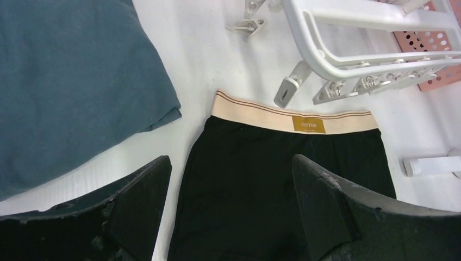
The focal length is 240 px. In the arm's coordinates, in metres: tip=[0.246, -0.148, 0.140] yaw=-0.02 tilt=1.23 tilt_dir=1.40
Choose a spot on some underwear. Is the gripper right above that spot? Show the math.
Underwear: at (239, 224)
Where the gripper would land: (189, 180)
Gap right in the image ≈ 0.061 m
Gap up in the image ≈ -0.047 m
Image right, in the arm's axes = (cos(yaw), sin(yaw)) = (cos(-0.02), sin(-0.02)) = (1.000, -0.020)
Image up, in the arm's axes = (-sin(yaw), cos(yaw)) = (0.020, 1.000)
Move = gap right · image right + gap up · image up = 0.061 · (1.000, -0.020) + (-0.047) · (0.020, 1.000) = (0.060, -0.048) m
New position = tip + move = (0.246, -0.148) + (0.060, -0.048) = (0.306, -0.196) m
Distance to move = √(0.060² + (-0.048)²) = 0.077 m
Lined up (within 0.02 m)? 0.077 ≥ 0.02, so no
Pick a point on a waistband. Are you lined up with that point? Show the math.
Waistband: at (237, 111)
Where the gripper would land: (189, 180)
Gap right in the image ≈ 0.057 m
Gap up in the image ≈ 0.091 m
Image right, in the arm's axes = (cos(yaw), sin(yaw)) = (cos(-0.02), sin(-0.02)) = (1.000, -0.020)
Image up, in the arm's axes = (-sin(yaw), cos(yaw)) = (0.020, 1.000)
Move = gap right · image right + gap up · image up = 0.057 · (1.000, -0.020) + 0.091 · (0.020, 1.000) = (0.059, 0.090) m
New position = tip + move = (0.246, -0.148) + (0.059, 0.090) = (0.305, -0.058) m
Distance to move = √(0.059² + 0.090²) = 0.108 m
Lined up (within 0.02 m)? 0.108 ≥ 0.02, so no
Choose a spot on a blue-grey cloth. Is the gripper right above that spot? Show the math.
Blue-grey cloth: at (87, 89)
Where the gripper would land: (189, 180)
Gap right in the image ≈ -0.109 m
Gap up in the image ≈ 0.079 m
Image right, in the arm's axes = (cos(yaw), sin(yaw)) = (cos(-0.02), sin(-0.02)) = (1.000, -0.020)
Image up, in the arm's axes = (-sin(yaw), cos(yaw)) = (0.020, 1.000)
Move = gap right · image right + gap up · image up = -0.109 · (1.000, -0.020) + 0.079 · (0.020, 1.000) = (-0.107, 0.081) m
New position = tip + move = (0.246, -0.148) + (-0.107, 0.081) = (0.139, -0.067) m
Distance to move = √((-0.107)² + 0.081²) = 0.134 m
Lined up (within 0.02 m)? 0.134 ≥ 0.02, so no
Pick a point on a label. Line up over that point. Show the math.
Label: at (309, 124)
Where the gripper would land: (189, 180)
Gap right in the image ≈ 0.173 m
Gap up in the image ≈ 0.087 m
Image right, in the arm's axes = (cos(yaw), sin(yaw)) = (cos(-0.02), sin(-0.02)) = (1.000, -0.020)
Image up, in the arm's axes = (-sin(yaw), cos(yaw)) = (0.020, 1.000)
Move = gap right · image right + gap up · image up = 0.173 · (1.000, -0.020) + 0.087 · (0.020, 1.000) = (0.175, 0.084) m
New position = tip + move = (0.246, -0.148) + (0.175, 0.084) = (0.421, -0.064) m
Distance to move = √(0.175² + 0.084²) = 0.194 m
Lined up to begin with (within 0.02 m)? 0.194 ≥ 0.02, so no
